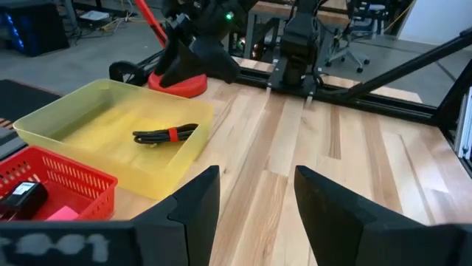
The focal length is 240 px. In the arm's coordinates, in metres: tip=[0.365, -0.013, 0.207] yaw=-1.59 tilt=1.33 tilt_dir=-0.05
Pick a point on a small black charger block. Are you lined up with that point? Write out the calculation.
Small black charger block: at (22, 203)
Where the gripper would land if lowered vertically: below the picture
Error right in the picture ≈ -0.252 m
Error up in the picture ≈ 0.111 m
Picture right, in the arm's axes = (cos(yaw), sin(yaw)) = (cos(-1.59), sin(-1.59)) = (-0.019, -1.000)
Picture up, in the arm's axes = (-sin(yaw), cos(yaw)) = (1.000, -0.019)
Move = error right × picture right + error up × picture up = -0.252 × (-0.019, -1.000) + 0.111 × (1.000, -0.019) = (0.116, 0.250) m
Target = tip + move = (0.365, -0.013) + (0.116, 0.250) = (0.481, 0.237) m
Distance to move = √(0.116² + 0.250²) = 0.276 m
Lined up (within 0.02 m)? 0.276 ≥ 0.02, so no
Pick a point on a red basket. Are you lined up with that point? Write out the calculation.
Red basket: at (79, 185)
Where the gripper would land if lowered vertically: below the picture
Error right in the picture ≈ -0.208 m
Error up in the picture ≈ 0.151 m
Picture right, in the arm's axes = (cos(yaw), sin(yaw)) = (cos(-1.59), sin(-1.59)) = (-0.019, -1.000)
Picture up, in the arm's axes = (-sin(yaw), cos(yaw)) = (1.000, -0.019)
Move = error right × picture right + error up × picture up = -0.208 × (-0.019, -1.000) + 0.151 × (1.000, -0.019) = (0.155, 0.205) m
Target = tip + move = (0.365, -0.013) + (0.155, 0.205) = (0.520, 0.192) m
Distance to move = √(0.155² + 0.205²) = 0.257 m
Lined up (within 0.02 m)? 0.257 ≥ 0.02, so no
